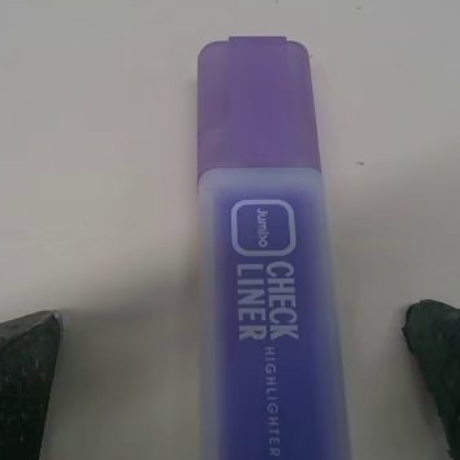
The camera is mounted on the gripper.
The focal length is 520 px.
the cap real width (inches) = 1.0
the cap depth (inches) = 4.5
